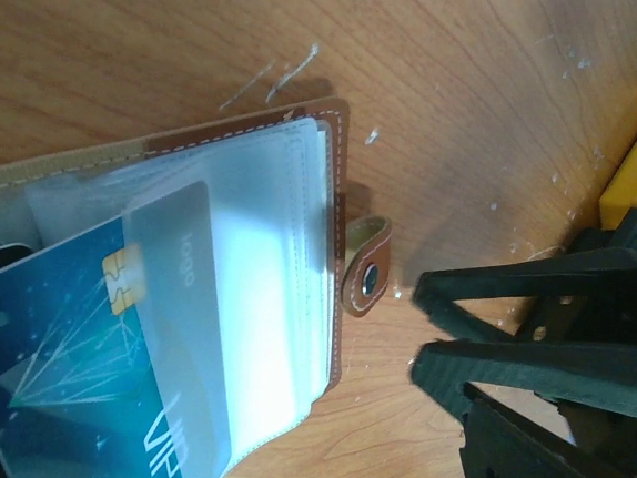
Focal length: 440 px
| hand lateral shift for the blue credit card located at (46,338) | left: 3.7 centimeters |
